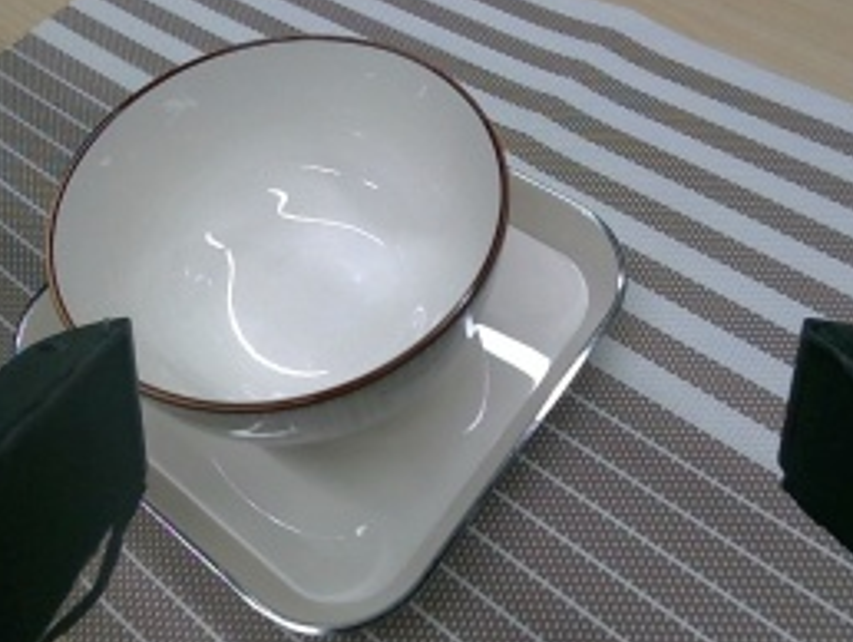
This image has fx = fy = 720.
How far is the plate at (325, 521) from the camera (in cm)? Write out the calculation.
Actual size: about 14.3 cm
Edges: (195, 548), (622, 290)
Apparent size = sqrt((622 - 195)^2 + (548 - 290)^2) = 499 px
Depth = focal length * actual size / apparent size = 720 * 14.3 / 499 = 20.6 cm
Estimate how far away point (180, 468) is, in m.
0.214
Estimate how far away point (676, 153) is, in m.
0.263
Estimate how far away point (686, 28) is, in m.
0.298
